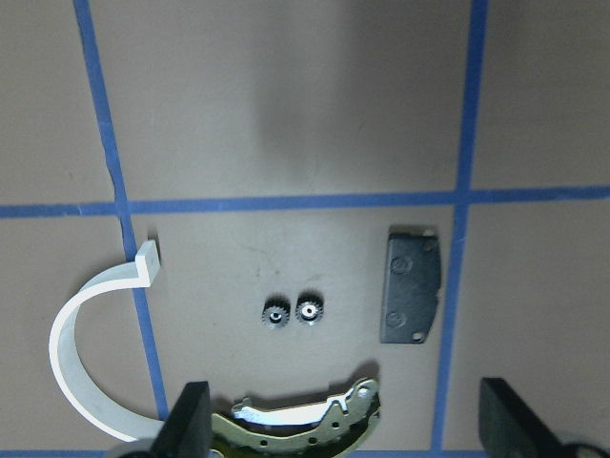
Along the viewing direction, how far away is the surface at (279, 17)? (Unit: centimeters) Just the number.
26.9
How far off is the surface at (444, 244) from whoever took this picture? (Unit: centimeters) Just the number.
32.0
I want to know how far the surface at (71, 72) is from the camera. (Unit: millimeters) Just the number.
285
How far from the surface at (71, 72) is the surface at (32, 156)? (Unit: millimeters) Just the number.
68
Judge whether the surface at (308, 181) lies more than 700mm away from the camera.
no
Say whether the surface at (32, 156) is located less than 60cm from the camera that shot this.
yes
